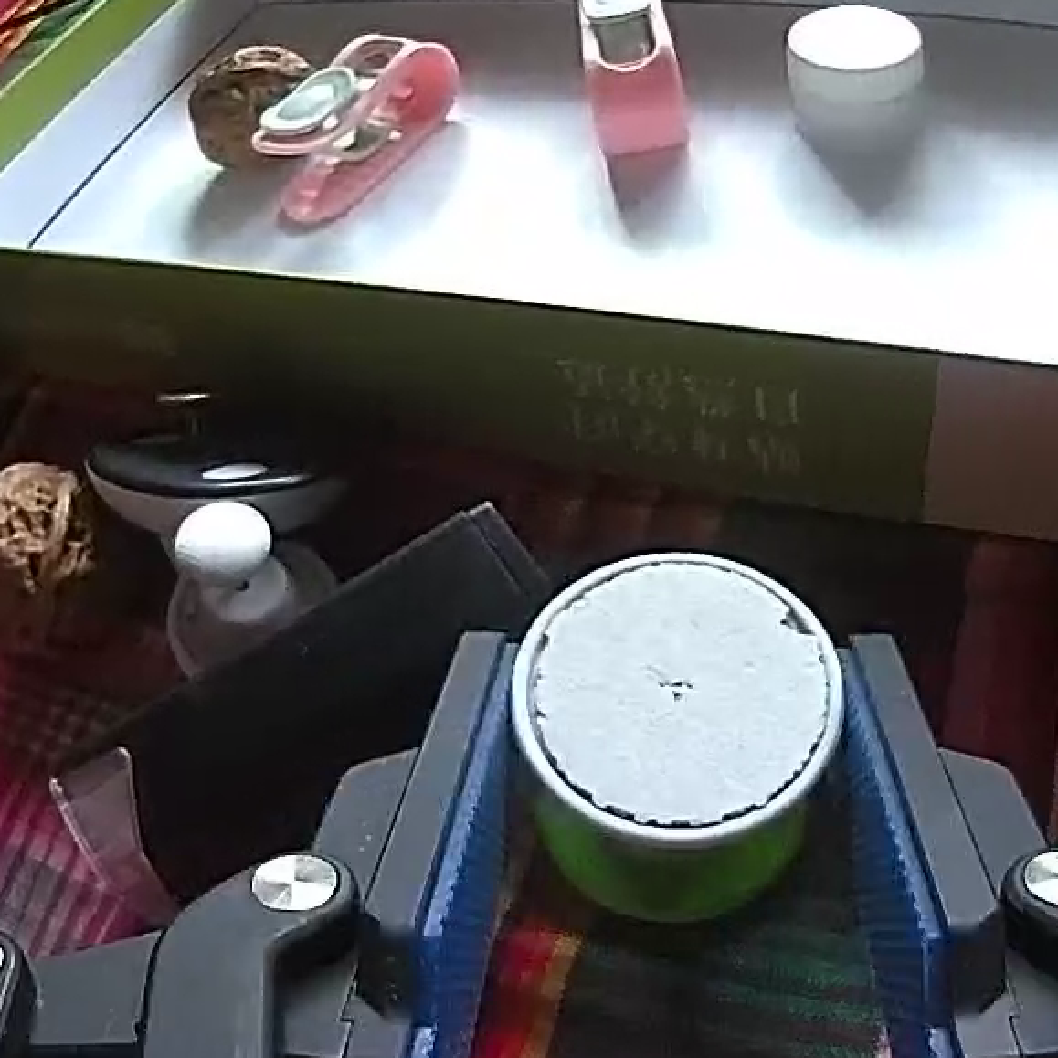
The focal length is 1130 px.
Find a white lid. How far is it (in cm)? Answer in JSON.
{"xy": [850, 63], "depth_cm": 20.7}
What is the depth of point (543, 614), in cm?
11.9
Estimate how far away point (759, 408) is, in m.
0.15
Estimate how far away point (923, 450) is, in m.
0.15
